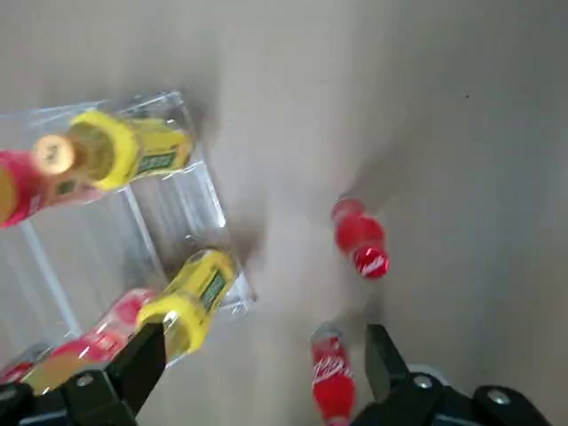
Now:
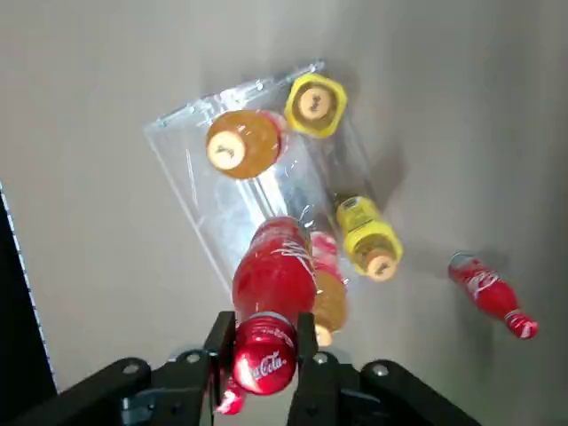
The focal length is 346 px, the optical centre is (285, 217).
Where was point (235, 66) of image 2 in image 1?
[82, 86]
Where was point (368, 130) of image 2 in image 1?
[227, 176]
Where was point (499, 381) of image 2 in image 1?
out of view
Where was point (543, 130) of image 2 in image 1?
[416, 202]
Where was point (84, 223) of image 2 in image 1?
out of view
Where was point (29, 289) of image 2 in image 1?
out of view
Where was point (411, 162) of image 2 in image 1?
[272, 218]
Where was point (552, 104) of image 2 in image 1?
[425, 174]
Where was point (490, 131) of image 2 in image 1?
[359, 195]
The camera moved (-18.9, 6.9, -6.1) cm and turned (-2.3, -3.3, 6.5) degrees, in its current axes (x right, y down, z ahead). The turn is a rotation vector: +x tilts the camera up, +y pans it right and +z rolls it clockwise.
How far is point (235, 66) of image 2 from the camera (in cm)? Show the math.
In image 1: (82, 86)
Lens distortion: small
Corrected for the turn = (82, 86) rotated by (2.3, 3.3, -6.5) degrees = (91, 97)
Parallax in x = 91 - 235 = -144 px
Pixels from centre = 91 - 285 = -194 px
Depth = (focal length * move right - pixels from centre * move ahead) / parallax = (346 * (-18.9) - (-194) * (-6.1)) / (-144) = (-6539.4 - 1183.4) / (-144) = -7722.8 / (-144) = 53.6 cm
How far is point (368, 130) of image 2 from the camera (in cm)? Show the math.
In image 1: (227, 176)
Lens distortion: small
Corrected for the turn = (227, 176) rotated by (2.3, 3.3, -6.5) degrees = (242, 168)
Parallax in x = 242 - 368 = -126 px
Pixels from centre = 242 - 285 = -43 px
Depth = (focal length * move right - pixels from centre * move ahead) / parallax = (346 * (-18.9) - (-43) * (-6.1)) / (-126) = (-6539.4 - 262.3) / (-126) = -6801.7 / (-126) = 54.0 cm
